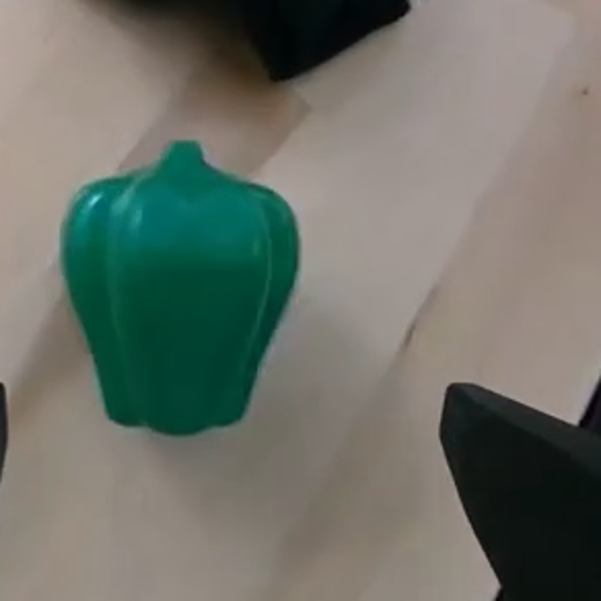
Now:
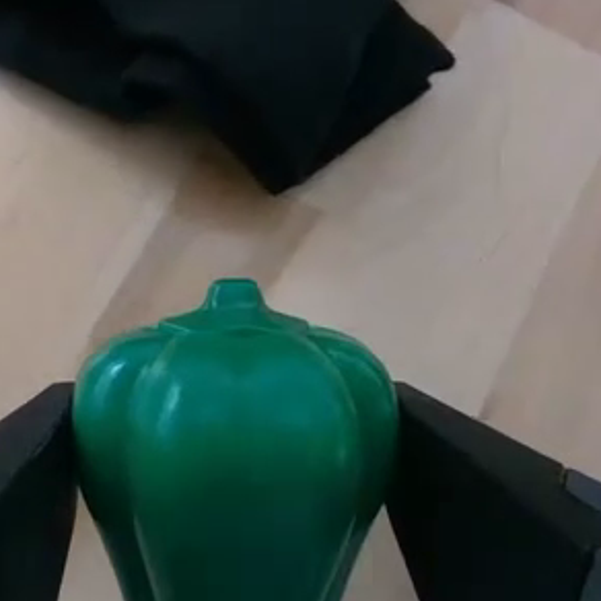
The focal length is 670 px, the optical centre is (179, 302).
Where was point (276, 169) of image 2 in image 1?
[282, 53]
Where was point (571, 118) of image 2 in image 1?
[522, 52]
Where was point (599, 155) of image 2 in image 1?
[543, 86]
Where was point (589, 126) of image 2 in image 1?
[537, 61]
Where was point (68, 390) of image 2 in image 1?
on the gripper
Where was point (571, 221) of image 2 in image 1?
[515, 137]
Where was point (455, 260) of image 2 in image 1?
[419, 159]
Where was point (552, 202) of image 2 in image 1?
[502, 120]
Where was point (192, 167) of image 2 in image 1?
[201, 55]
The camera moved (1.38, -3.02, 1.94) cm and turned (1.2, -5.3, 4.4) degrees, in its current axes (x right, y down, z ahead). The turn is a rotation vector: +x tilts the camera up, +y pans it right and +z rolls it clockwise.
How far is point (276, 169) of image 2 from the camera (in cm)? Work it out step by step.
Match in image 1: (282, 53)
Lens distortion: small
Corrected for the turn = (282, 53) rotated by (-1.2, 5.3, -4.4) degrees = (326, 55)
Disparity in y = 55 - 169 = -114 px
Pixels from centre = 55 - 302 = -247 px
Depth = (focal length * move down - pixels from centre * move ahead) / disparity = (670 * (-3.02) - (-247) * 1.94) / (-114) = (-2023.4 - (-479.18)) / (-114) = -1544.22 / (-114) = 13.5 cm
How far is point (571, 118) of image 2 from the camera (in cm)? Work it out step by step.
Match in image 1: (522, 52)
Lens distortion: small
Corrected for the turn = (522, 52) rotated by (-1.2, 5.3, -4.4) degrees = (580, 26)
Disparity in y = 26 - 118 = -92 px
Pixels from centre = 26 - 302 = -276 px
Depth = (focal length * move down - pixels from centre * move ahead) / disparity = (670 * (-3.02) - (-276) * 1.94) / (-92) = (-2023.4 - (-535.44)) / (-92) = -1487.96 / (-92) = 16.2 cm
